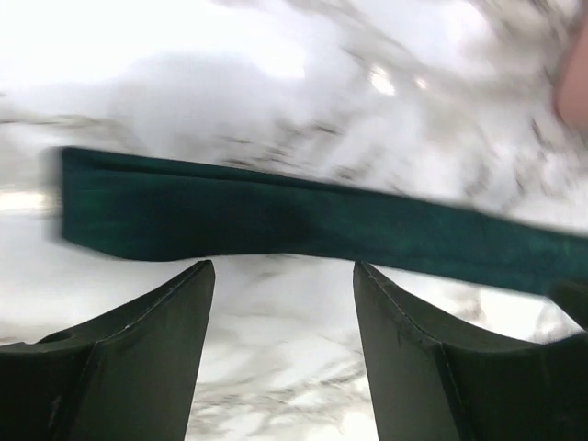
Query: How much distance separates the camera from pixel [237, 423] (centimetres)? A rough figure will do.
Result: 22 cm
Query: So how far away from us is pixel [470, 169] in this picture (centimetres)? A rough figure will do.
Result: 21 cm
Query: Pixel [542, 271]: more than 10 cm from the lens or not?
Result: Yes
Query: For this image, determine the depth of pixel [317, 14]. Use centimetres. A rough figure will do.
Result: 15 cm
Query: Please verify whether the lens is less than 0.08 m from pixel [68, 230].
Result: No
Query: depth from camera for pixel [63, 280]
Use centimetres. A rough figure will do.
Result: 15 cm
